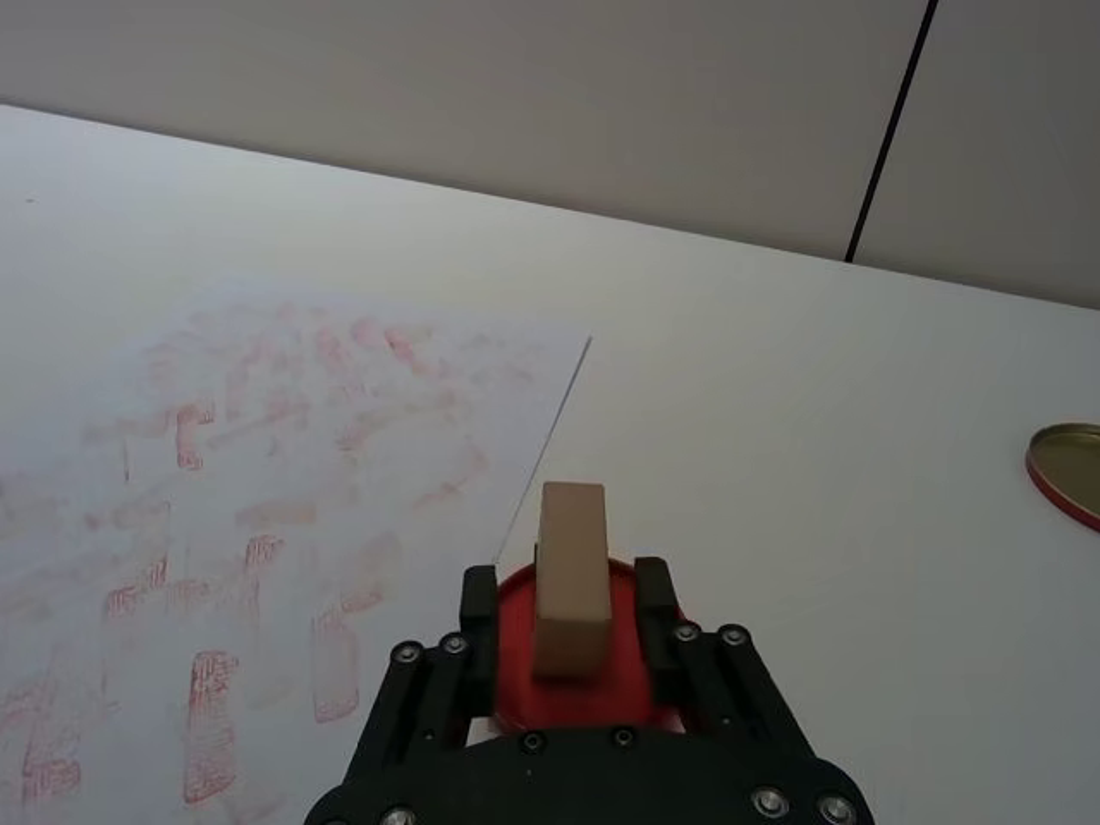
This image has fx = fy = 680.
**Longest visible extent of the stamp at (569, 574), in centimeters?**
Roughly 4.8cm.

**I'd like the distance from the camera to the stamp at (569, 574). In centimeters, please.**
16.2cm or so.

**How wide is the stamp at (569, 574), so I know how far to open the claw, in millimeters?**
Around 17mm across.

